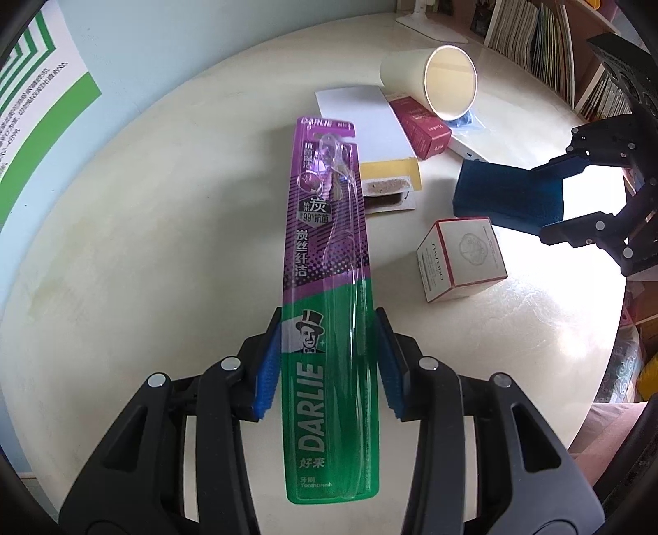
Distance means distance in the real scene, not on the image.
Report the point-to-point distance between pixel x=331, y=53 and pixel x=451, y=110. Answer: 21.6 centimetres
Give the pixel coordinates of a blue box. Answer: x=501, y=193
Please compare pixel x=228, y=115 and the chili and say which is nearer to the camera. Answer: Can't see any chili
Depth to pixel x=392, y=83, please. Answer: 21.6 centimetres
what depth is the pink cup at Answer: Not found
